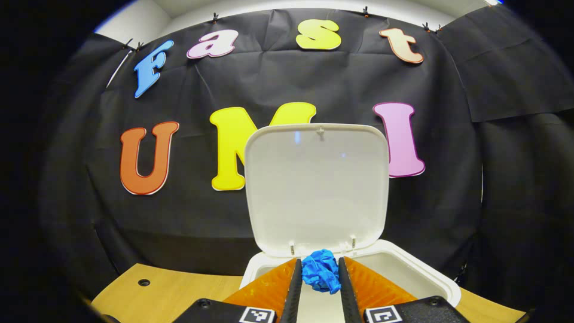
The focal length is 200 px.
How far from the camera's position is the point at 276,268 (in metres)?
0.117

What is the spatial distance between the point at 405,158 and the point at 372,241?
405mm

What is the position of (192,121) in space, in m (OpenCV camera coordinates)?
(-0.324, -0.159, 0.580)

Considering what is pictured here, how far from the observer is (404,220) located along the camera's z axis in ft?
1.828

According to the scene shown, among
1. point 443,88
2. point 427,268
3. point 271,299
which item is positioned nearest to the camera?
point 271,299

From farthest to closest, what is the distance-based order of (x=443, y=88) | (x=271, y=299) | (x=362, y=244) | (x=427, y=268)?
(x=443, y=88), (x=362, y=244), (x=427, y=268), (x=271, y=299)

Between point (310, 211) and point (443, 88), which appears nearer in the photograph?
point (310, 211)

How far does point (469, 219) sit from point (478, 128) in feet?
1.349

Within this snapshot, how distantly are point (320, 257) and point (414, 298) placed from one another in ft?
0.279

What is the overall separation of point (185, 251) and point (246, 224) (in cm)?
25.0

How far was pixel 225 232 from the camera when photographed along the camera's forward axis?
1.674ft

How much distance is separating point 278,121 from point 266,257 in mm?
457

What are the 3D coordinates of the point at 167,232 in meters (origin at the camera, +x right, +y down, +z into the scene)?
(-0.407, 0.244, 0.500)

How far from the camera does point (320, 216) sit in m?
0.219

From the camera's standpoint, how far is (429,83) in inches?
21.49

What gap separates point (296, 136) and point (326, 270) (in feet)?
0.517

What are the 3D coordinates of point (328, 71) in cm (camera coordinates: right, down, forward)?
(13.2, -37.2, 60.9)

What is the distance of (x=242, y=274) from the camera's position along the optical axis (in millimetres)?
497

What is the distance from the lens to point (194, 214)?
1.703 feet

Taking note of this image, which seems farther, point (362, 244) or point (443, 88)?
point (443, 88)

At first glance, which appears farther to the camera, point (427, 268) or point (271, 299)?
point (427, 268)

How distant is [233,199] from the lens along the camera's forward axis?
53.7 centimetres

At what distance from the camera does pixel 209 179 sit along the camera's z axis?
1.794ft
